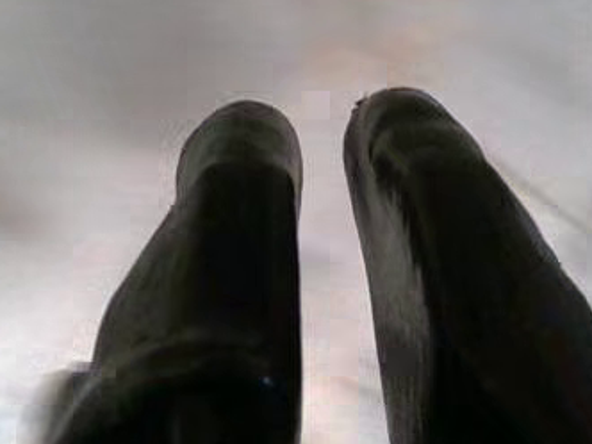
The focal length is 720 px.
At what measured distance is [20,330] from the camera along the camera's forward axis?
2.130 feet

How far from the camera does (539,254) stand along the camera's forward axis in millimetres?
80

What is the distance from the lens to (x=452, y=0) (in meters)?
0.74

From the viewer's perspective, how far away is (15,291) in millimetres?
650

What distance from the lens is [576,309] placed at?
83mm
